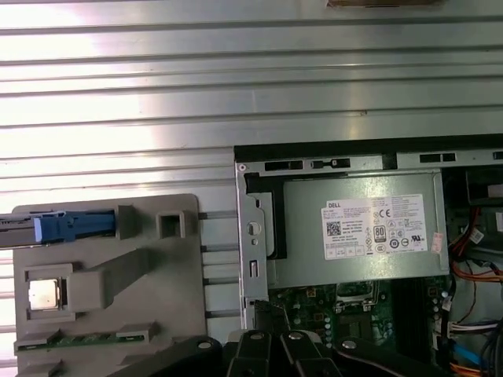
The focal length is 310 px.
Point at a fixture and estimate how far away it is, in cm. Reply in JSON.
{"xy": [158, 315], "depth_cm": 36.2}
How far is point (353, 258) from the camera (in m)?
0.224
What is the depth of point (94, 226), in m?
0.287
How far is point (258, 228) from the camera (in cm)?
20.7
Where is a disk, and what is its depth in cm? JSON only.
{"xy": [71, 228], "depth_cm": 24.5}
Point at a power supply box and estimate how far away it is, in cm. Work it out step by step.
Pixel: (354, 236)
Endpoints: (351, 177), (359, 280)
Size in the image = sqrt((359 - 351)^2 + (280 - 177)^2) = 103 px
Real size: about 7.5 cm
Distance from the camera = focal length * real size / size in the image = 310 * 7.5 / 103 = 22.6 cm
